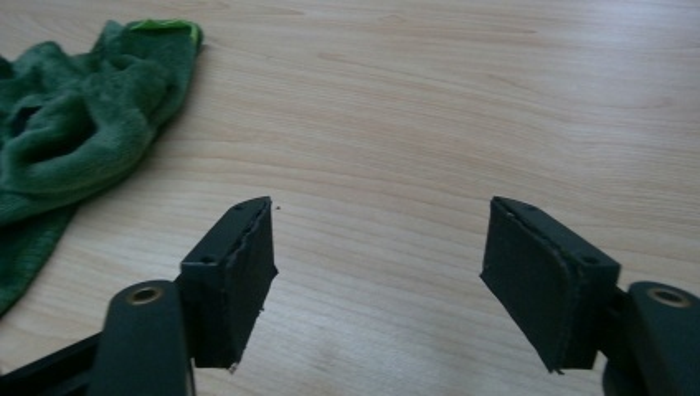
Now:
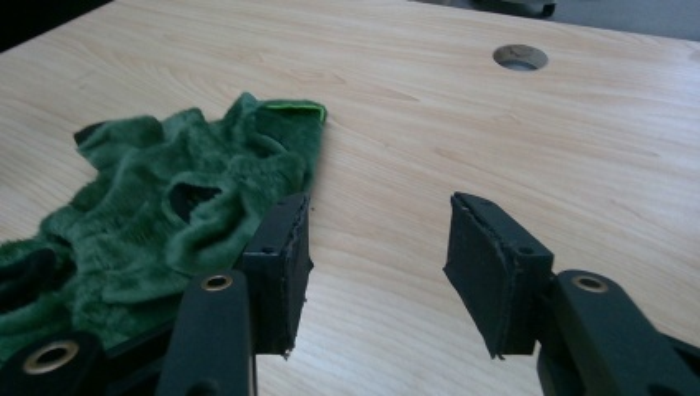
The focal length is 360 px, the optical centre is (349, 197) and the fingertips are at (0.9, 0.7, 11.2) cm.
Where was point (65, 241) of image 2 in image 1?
out of view
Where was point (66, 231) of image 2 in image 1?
out of view
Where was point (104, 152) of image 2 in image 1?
out of view
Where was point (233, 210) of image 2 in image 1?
[74, 118]
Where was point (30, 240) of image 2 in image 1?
out of view
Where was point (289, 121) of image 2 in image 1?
[153, 38]
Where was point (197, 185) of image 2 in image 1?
[38, 105]
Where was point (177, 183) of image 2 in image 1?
[19, 110]
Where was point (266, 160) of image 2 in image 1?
[120, 73]
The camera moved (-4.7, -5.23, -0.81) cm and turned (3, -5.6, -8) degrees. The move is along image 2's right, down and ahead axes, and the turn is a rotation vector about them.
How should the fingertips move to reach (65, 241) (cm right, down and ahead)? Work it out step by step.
In image 1: out of view, so can't triangulate
Depth by eye ≈ 21.0 cm
Right of the camera ≈ -16.8 cm
Down from the camera ≈ 2.6 cm
From the fingertips = (right, down, depth) − fingertips = (-16.8, 2.6, 21.0) − (0.9, 0.7, 11.2) = (-17.7, 1.9, 9.8) cm
Between the fingers? no
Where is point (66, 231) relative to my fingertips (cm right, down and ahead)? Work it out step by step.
In image 1: out of view, so can't triangulate
Depth by eye ≈ 20.9 cm
Right of the camera ≈ -16.6 cm
Down from the camera ≈ 2.0 cm
From the fingertips = (right, down, depth) − fingertips = (-16.6, 2.0, 20.9) − (0.9, 0.7, 11.2) = (-17.5, 1.3, 9.7) cm
Between the fingers? no
